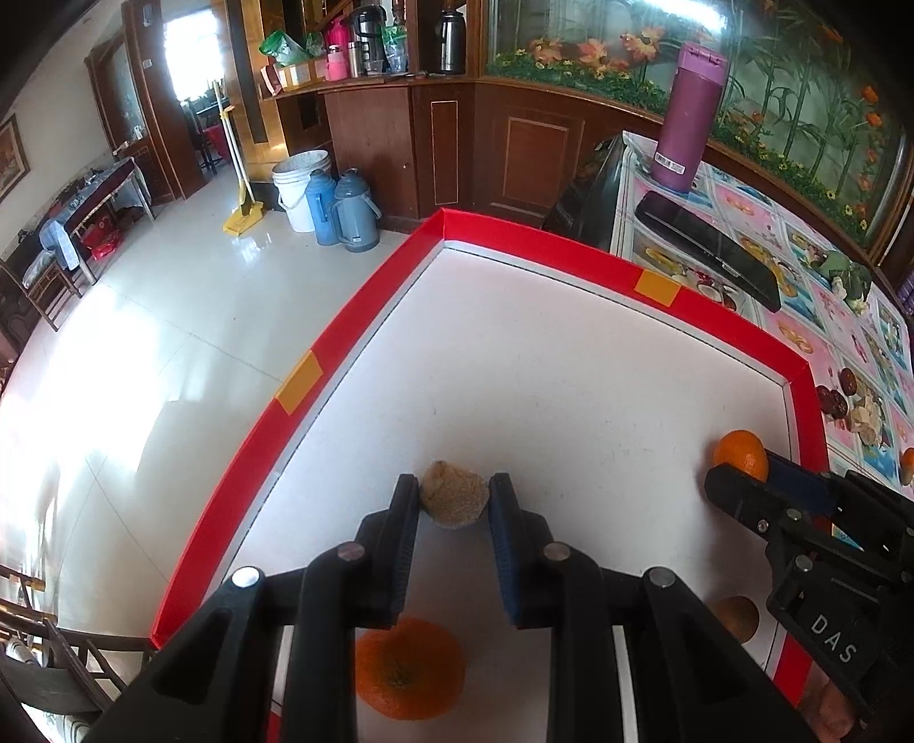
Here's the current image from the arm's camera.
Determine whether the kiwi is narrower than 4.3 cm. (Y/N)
Y
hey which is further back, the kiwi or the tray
tray
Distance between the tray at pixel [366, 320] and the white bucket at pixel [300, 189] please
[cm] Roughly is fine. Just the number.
158
